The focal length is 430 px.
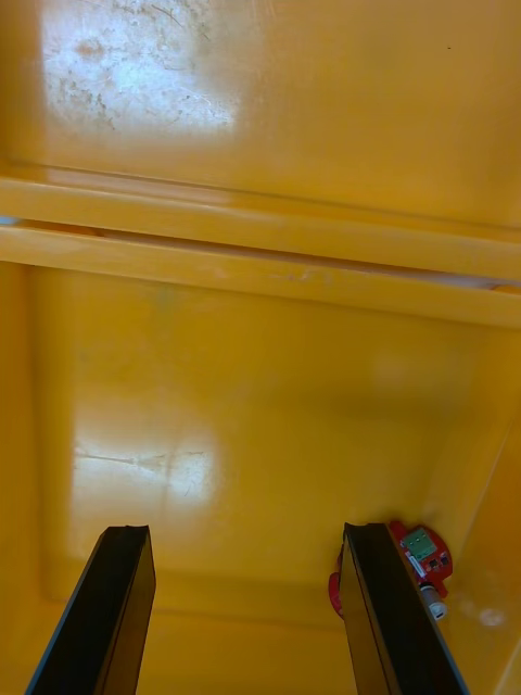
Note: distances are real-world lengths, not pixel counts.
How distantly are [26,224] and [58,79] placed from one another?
0.288ft

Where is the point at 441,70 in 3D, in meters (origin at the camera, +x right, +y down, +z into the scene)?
(0.093, -0.129, 0.204)

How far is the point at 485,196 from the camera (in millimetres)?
223

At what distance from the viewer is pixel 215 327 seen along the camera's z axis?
0.817ft

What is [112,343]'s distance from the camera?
254 millimetres

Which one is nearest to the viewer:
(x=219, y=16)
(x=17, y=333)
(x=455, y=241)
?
(x=455, y=241)

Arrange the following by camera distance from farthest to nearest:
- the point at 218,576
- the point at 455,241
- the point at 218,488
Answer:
1. the point at 218,576
2. the point at 218,488
3. the point at 455,241

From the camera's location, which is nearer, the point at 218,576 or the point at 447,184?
the point at 447,184

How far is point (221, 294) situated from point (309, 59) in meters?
0.125

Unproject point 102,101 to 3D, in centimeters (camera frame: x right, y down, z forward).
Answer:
(-7.4, -11.8, 21.1)

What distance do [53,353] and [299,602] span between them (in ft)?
0.836

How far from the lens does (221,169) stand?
221 mm

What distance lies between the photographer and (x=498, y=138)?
0.702 feet

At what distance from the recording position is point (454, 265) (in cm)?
17.3

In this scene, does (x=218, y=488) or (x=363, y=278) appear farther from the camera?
(x=218, y=488)

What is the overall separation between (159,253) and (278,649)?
0.307 meters

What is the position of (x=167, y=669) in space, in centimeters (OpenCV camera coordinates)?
(-5.8, 23.3, 29.6)

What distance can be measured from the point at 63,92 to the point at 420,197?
18.9cm

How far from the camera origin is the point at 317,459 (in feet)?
0.911

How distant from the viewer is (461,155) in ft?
0.712

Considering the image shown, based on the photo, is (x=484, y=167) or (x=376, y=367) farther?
(x=376, y=367)

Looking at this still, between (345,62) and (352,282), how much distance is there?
0.375 ft

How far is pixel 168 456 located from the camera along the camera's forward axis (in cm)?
27.9
